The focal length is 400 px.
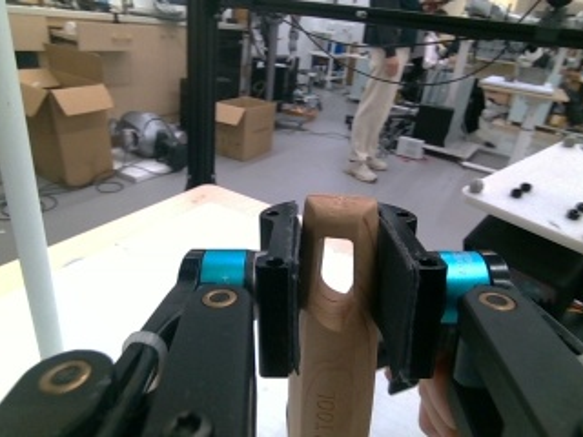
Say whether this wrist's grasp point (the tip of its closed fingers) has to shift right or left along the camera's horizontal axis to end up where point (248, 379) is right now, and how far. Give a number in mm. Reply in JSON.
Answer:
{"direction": "left", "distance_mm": 17}

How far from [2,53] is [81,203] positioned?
2.002 m

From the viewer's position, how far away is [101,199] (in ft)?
6.833

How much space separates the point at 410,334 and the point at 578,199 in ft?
0.475

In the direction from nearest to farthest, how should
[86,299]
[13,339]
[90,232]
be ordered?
[13,339] → [86,299] → [90,232]

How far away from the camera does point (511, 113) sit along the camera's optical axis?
4139 mm

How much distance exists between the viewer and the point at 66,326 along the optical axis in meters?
0.404

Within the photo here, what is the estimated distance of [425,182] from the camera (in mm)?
2799

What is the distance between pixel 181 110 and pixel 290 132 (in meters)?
0.956

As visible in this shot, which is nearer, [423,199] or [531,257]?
[531,257]

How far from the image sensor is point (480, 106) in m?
3.622

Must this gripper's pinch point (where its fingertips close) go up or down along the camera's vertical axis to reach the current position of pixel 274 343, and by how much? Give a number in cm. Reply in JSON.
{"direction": "down", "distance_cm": 1.9}

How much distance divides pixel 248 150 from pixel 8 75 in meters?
2.568

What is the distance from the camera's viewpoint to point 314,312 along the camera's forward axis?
0.317 ft

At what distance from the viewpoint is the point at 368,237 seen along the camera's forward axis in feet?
0.320

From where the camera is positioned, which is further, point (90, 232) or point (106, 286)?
point (90, 232)

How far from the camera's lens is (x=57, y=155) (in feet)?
6.754

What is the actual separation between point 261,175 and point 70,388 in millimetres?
2538

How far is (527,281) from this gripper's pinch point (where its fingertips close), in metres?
0.105

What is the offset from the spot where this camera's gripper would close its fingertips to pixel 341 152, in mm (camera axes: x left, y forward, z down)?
(-395, 3079, -544)

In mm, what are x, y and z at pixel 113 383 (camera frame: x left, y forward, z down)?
(25, 56, 23)

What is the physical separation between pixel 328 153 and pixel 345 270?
8.611 feet

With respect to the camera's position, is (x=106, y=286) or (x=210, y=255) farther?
(x=106, y=286)

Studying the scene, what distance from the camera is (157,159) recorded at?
2.547m

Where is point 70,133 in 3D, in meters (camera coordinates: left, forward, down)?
(1.129, 2.024, -0.433)

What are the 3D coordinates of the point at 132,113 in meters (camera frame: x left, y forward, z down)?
(1.023, 2.548, -0.674)

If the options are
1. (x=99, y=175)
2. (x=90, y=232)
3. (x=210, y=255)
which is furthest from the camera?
(x=99, y=175)
